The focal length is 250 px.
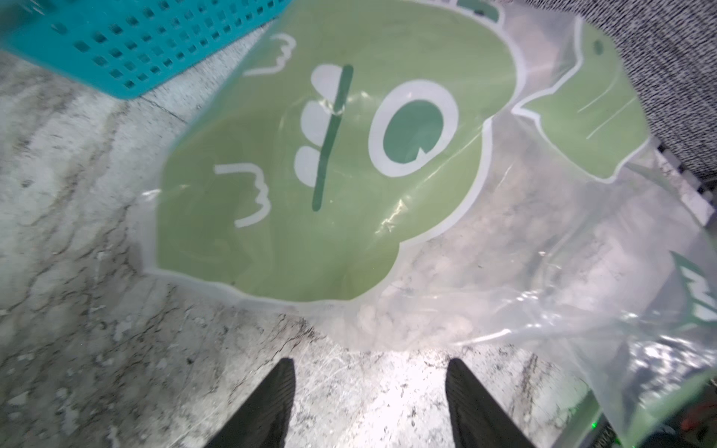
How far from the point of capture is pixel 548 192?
0.22 metres

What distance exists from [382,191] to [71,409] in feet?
0.80

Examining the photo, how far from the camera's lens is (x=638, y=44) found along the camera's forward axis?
0.26 meters

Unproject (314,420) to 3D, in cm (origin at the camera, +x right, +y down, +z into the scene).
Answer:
(-3.8, 13.0, 18.0)

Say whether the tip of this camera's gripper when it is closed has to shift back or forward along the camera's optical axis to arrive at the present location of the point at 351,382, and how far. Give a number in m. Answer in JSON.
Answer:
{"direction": "forward", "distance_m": 0.091}

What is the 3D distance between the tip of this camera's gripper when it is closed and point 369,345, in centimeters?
10.2

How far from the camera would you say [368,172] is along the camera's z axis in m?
0.13

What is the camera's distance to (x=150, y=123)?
0.20 meters

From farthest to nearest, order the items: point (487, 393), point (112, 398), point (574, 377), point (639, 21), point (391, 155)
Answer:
point (639, 21) → point (574, 377) → point (112, 398) → point (391, 155) → point (487, 393)

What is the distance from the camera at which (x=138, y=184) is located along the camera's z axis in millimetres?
189

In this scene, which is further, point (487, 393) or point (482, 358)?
point (482, 358)

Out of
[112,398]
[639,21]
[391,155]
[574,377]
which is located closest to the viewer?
[391,155]

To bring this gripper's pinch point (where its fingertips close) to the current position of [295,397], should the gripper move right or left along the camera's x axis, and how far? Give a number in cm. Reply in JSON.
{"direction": "left", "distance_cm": 5.2}

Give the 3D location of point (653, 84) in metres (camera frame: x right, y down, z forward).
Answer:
(0.312, -0.147, 0.272)

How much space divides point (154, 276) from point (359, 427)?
0.594 feet

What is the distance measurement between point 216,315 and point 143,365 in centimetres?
5.5

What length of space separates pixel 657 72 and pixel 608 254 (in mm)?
209

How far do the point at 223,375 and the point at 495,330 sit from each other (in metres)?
0.21

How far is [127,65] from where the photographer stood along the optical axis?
173 mm

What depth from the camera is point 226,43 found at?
0.21m

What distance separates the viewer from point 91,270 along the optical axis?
178mm

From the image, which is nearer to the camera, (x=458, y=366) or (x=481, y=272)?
(x=458, y=366)

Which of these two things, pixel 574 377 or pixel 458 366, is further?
pixel 574 377

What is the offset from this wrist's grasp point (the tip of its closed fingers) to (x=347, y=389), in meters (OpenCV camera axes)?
(-0.014, 0.061, 0.090)

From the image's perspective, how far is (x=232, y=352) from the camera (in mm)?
180

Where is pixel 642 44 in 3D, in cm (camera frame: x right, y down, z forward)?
(28.7, -18.0, 26.1)

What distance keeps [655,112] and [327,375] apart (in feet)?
1.42
